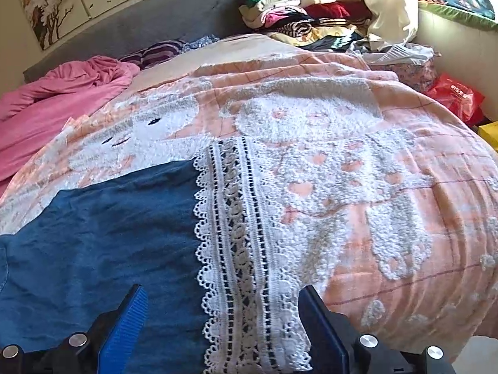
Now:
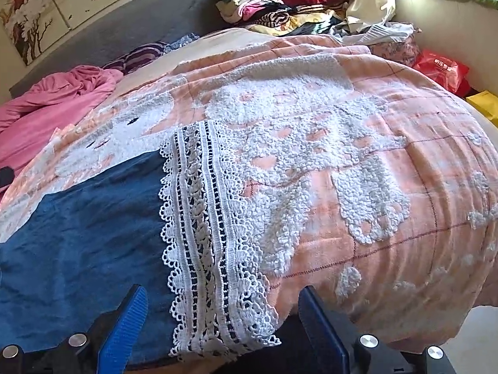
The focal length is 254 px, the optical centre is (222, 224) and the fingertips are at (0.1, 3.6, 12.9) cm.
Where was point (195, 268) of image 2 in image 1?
[231, 292]
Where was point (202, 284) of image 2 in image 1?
[238, 308]
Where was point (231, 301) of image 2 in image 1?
[273, 330]
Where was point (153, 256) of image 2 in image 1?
[186, 275]
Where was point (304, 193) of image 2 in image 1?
[342, 227]
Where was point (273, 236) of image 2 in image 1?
[310, 267]
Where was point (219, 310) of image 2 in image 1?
[260, 337]
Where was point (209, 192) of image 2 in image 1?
[250, 217]
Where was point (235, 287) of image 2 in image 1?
[277, 317]
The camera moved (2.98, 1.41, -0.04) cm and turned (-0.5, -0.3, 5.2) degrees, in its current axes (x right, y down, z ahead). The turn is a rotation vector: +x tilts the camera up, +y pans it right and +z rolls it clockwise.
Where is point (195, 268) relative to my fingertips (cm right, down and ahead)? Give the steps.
Match in image 1: (231, 292)
Lens distortion: small
Without the rotation = (231, 292) rotated by (0.5, 0.3, -5.2) degrees = (238, 288)
Parallax in x = 238 - 195 = 43 px
Pixels from centre = 238 - 222 = 16 px
Depth = (focal length * move right - pixels from centre * move ahead) / parallax = (254 * 2.98 - 16 * (-0.04)) / 43 = (756.92 - (-0.64)) / 43 = 757.56 / 43 = 17.6 cm
Right of the camera = (x - centre x) * depth / focal length = (195 - 222) * 17.6 / 254 = -1.9 cm
Down from the camera = (y - centre y) * depth / focal length = (268 - 224) * 17.6 / 254 = 3.0 cm
Offset = (right, down, depth) - fingertips = (-1.9, 3.0, 17.6) - (0.1, 3.6, 12.9) = (-2.0, -0.6, 4.7) cm
Between the fingers? no
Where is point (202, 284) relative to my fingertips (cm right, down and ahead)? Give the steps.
Match in image 1: (238, 308)
Lens distortion: small
Without the rotation = (238, 308) rotated by (0.5, 0.3, -5.2) degrees = (247, 304)
Parallax in x = 247 - 202 = 45 px
Pixels from centre = 247 - 222 = 25 px
Depth = (focal length * move right - pixels from centre * move ahead) / parallax = (254 * 2.98 - 25 * (-0.04)) / 45 = (756.92 - (-1)) / 45 = 757.92 / 45 = 16.8 cm
Right of the camera = (x - centre x) * depth / focal length = (202 - 222) * 16.8 / 254 = -1.3 cm
Down from the camera = (y - centre y) * depth / focal length = (284 - 224) * 16.8 / 254 = 4.0 cm
Offset = (right, down, depth) - fingertips = (-1.3, 4.0, 16.8) - (0.1, 3.6, 12.9) = (-1.4, 0.4, 3.9) cm
Between the fingers? no
